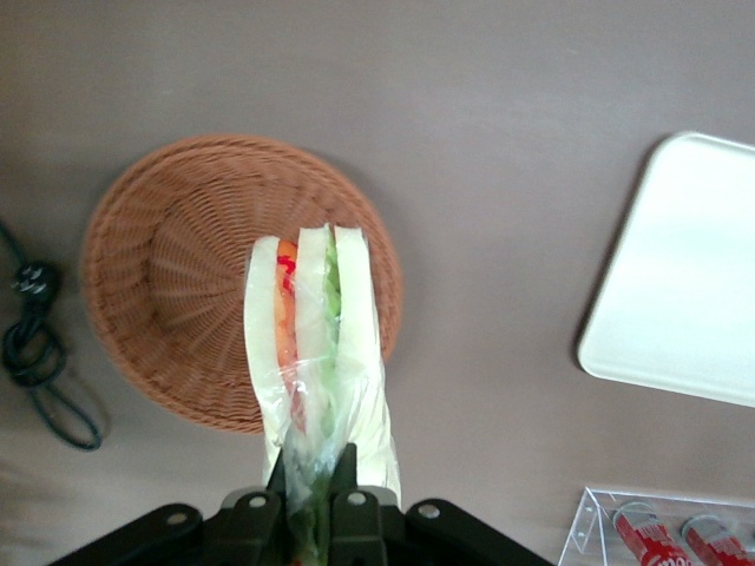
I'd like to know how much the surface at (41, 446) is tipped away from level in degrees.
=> 0 deg.
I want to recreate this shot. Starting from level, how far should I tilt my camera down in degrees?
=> 73 deg.
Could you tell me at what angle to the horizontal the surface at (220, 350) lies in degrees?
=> 4 deg.
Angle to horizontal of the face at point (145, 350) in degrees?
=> 57 deg.
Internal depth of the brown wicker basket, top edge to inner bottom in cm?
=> 5 cm.
